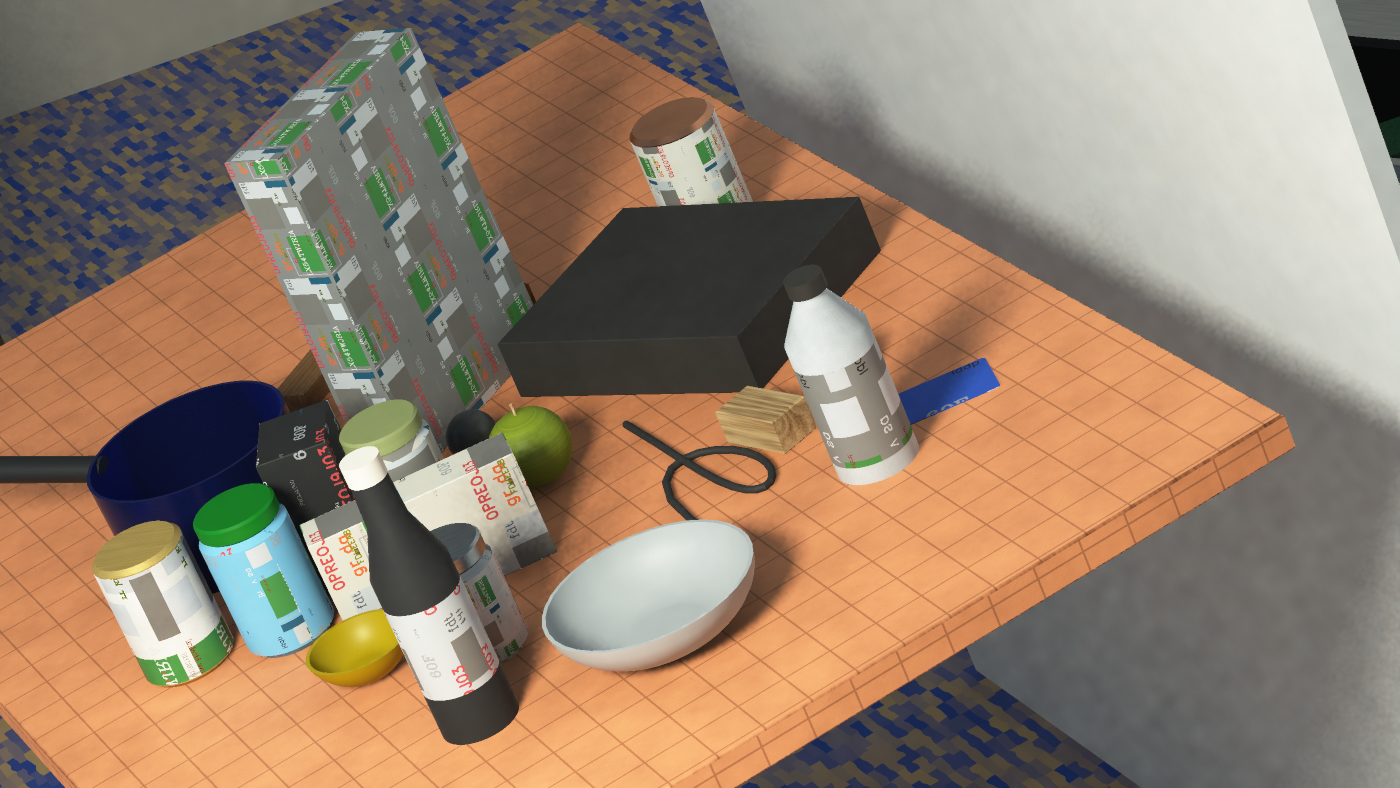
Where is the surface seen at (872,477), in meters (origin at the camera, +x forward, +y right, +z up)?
(3.837, 0.128, -0.062)

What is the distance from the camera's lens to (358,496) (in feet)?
11.978

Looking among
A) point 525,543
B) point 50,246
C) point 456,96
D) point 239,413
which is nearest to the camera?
point 525,543

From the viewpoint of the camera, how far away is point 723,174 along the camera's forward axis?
13.958 feet

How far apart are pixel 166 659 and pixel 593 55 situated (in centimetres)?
97.2

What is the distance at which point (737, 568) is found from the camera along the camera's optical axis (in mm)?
3763

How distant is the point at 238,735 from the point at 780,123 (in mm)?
1170

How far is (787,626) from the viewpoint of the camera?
3705mm

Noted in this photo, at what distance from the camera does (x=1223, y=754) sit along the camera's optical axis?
4.637 meters

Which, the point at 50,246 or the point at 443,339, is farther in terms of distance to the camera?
the point at 50,246

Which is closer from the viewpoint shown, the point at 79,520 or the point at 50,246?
the point at 79,520

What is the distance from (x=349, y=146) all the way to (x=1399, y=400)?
0.847 meters

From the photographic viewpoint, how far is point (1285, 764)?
14.758 ft

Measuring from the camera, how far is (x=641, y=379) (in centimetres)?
408.9

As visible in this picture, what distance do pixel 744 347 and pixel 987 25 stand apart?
1.240ft

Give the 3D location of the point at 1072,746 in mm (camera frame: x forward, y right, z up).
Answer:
(5015, 361, -341)

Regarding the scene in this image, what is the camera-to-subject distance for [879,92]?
4529mm
